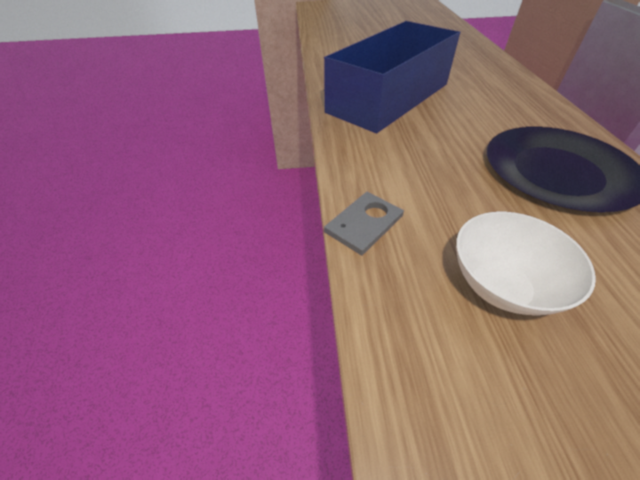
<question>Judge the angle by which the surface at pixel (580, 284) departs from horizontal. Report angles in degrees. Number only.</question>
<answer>68</answer>
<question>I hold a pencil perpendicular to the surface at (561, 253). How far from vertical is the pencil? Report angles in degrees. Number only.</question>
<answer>65</answer>
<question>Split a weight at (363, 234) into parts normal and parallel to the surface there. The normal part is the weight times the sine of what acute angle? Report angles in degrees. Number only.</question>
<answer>90</answer>
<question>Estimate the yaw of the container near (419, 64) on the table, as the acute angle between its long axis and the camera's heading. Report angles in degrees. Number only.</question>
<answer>43</answer>
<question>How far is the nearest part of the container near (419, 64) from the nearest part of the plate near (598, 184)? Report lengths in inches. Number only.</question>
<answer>7.5</answer>
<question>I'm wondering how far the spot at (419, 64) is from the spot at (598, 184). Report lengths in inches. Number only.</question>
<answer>15.2</answer>
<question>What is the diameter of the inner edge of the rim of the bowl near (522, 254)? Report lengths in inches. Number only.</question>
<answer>5.4</answer>
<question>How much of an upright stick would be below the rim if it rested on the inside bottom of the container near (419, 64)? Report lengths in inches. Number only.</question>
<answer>4.5</answer>
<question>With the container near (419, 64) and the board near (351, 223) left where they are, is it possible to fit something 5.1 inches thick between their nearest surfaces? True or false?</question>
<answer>true</answer>
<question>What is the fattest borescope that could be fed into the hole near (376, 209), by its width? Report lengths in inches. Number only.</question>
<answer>1.4</answer>
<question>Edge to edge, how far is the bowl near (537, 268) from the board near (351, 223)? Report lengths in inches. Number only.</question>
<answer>4.0</answer>
